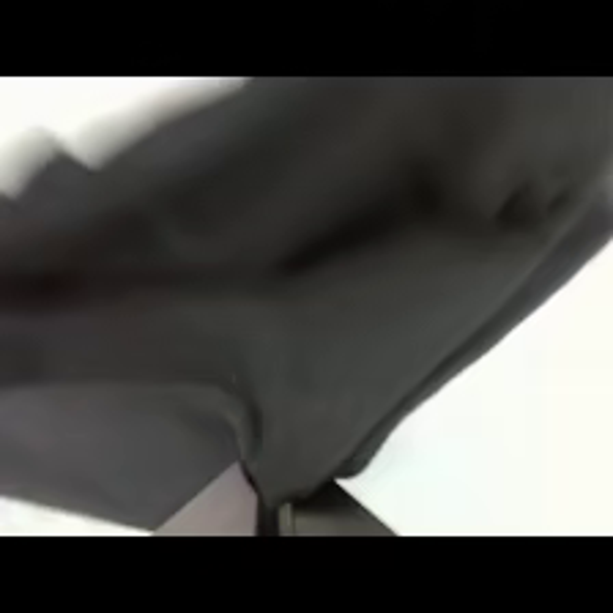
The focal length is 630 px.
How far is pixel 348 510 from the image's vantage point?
14.3cm

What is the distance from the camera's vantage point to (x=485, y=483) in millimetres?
342

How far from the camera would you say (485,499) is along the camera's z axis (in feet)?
1.131

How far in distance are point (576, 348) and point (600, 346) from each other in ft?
0.035

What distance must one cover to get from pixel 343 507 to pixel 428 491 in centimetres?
23.4

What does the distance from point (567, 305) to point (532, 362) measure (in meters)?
0.033

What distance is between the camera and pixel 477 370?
0.332 meters

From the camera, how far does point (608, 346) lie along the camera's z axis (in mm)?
297

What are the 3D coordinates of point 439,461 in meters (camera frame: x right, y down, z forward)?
(0.097, 0.068, 0.353)

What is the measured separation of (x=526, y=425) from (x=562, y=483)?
0.033 meters

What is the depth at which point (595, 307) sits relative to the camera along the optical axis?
296 millimetres

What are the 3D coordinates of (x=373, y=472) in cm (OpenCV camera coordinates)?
(6.4, 7.9, 37.5)

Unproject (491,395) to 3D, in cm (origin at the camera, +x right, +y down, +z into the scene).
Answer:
(11.8, 2.9, 33.0)

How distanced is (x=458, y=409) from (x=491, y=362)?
0.104 ft

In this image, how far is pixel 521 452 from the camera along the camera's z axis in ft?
1.073

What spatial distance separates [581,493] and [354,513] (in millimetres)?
224

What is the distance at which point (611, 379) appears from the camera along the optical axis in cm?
29.9

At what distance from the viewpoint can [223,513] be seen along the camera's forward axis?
0.142m
